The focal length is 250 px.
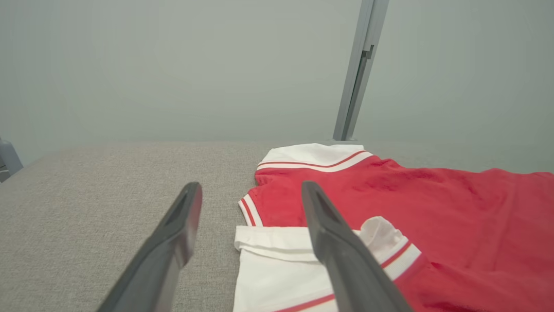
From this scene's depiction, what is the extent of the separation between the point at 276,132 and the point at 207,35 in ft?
1.03

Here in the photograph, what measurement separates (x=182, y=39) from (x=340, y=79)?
42.5 cm

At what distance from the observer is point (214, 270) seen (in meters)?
0.20

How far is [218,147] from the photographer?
0.41 metres

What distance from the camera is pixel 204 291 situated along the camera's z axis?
185 mm

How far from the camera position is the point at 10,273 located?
0.18 m

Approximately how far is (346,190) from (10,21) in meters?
0.81

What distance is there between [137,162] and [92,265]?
187 mm

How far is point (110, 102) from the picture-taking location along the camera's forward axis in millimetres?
641

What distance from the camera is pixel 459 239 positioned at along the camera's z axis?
0.824 feet

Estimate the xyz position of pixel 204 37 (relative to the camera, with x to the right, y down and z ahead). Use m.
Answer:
(-0.177, -0.291, 0.615)

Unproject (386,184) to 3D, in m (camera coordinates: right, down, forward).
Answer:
(0.135, 0.035, 0.319)

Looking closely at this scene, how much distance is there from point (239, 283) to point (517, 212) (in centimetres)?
31.5

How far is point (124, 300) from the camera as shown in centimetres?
5.4

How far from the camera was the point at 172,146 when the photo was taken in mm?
410

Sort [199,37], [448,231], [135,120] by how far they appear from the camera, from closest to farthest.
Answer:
[448,231] → [199,37] → [135,120]

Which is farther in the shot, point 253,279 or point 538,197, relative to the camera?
point 538,197

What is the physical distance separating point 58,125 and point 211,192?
25.52 inches

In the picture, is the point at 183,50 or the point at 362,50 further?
the point at 362,50

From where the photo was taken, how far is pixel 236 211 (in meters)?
0.27

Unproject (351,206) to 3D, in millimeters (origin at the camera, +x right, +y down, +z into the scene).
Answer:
(83, 57, 283)

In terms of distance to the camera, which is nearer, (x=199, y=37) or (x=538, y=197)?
(x=538, y=197)

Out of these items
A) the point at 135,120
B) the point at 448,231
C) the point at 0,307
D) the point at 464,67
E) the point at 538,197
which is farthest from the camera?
the point at 464,67
